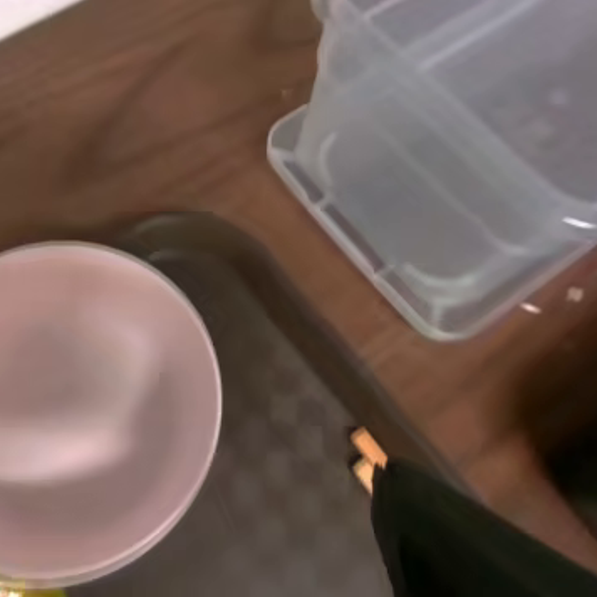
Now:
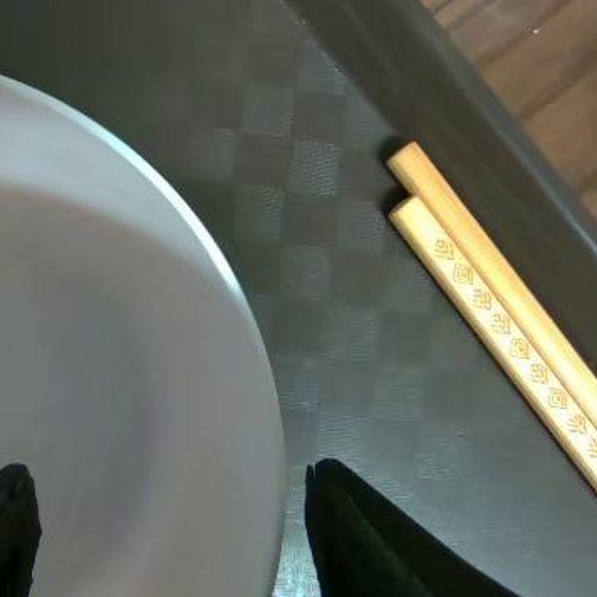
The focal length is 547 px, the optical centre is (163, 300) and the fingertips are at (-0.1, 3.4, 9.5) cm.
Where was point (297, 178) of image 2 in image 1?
[300, 445]
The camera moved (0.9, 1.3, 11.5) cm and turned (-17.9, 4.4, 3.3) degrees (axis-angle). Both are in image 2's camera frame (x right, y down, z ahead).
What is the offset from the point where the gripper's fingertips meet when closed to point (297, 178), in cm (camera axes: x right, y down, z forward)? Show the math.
Match in image 1: (300, 445)
Lens distortion: small
Corrected for the turn = (300, 445) rotated by (17.9, -4.4, -3.3) degrees = (255, 263)
Shift in y = 263 − 178 = 85 px
Pixels from centre = 263 − 300 = -37 px
Depth = (focal length × move down − pixels from centre × move ahead) / shift = (547 × 1.3 − (-37) × 11.5) / 85 = (711.1 − (-425.5)) / 85 = 1136.6 / 85 = 13.4 cm
Right of the camera = (x − centre x) × depth / focal length = (297 − 163) × 13.4 / 547 = 3.3 cm
Down from the camera = (y − centre y) × depth / focal length = (178 − 300) × 13.4 / 547 = -3.0 cm
From the fingertips = (right, down, depth) − fingertips = (3.3, -3.0, 13.4) − (-0.1, 3.4, 9.5) = (3.4, -6.4, 3.9) cm
Would closing now pinch that exact spot? no
